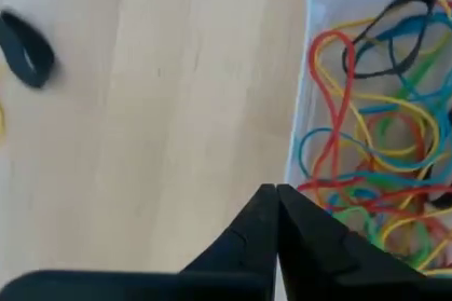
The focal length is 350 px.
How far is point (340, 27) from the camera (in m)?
0.196
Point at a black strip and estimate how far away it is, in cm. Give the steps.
Location: (26, 49)
Opposite edges: (7, 62), (37, 32)
Apparent span = √((37 − 7)² + (62 − 32)²) = 42 px
Actual span ≈ 2.8 cm
Distance from the camera = focal length × actual span ÷ apparent span = 350 × 2.8 ÷ 42 = 23.3 cm
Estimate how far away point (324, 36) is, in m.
0.198
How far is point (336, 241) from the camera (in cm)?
6.9
